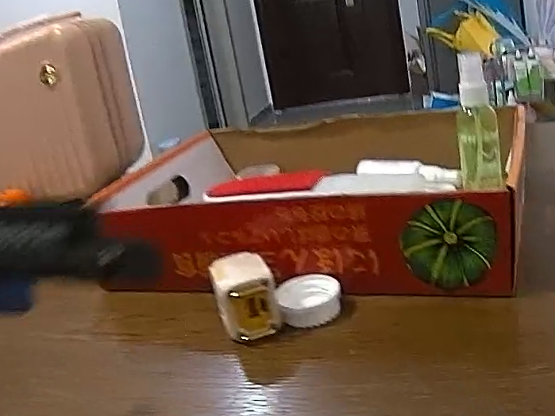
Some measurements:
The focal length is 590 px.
If every pixel's x is replaced by image width minus x, does the white round lid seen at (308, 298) then sit to the left or right of the bottle seen at (475, 119)? Answer: right
Which direction should the white round lid be nudged, right or left, to bring it sideways toward the bottle seen at (475, 119) in the picture? Answer: right
Treating the image as a 2D array with row 0 at the bottom, is the white round lid in a higher-numbered row than the bottle seen at (475, 119)? Answer: no
